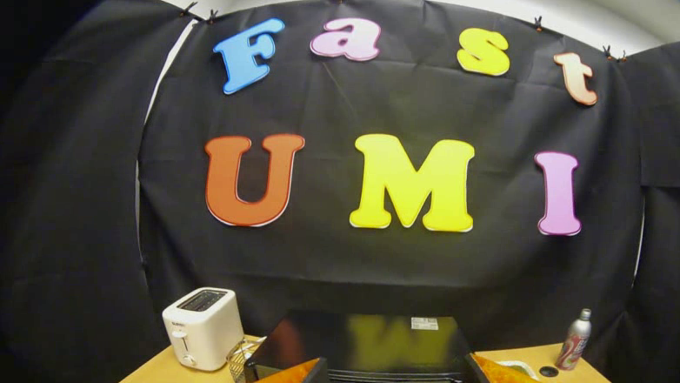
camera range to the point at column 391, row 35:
785 millimeters
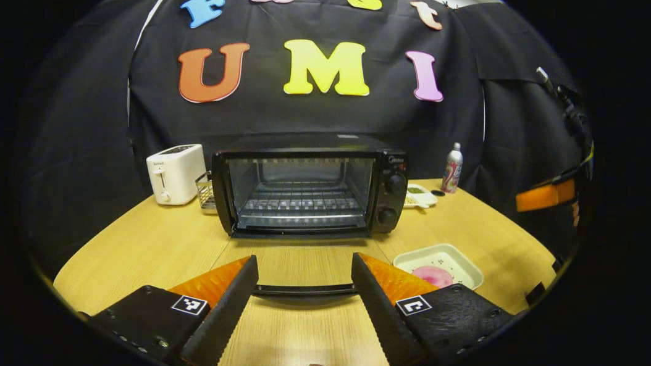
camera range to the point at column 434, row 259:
288 millimeters
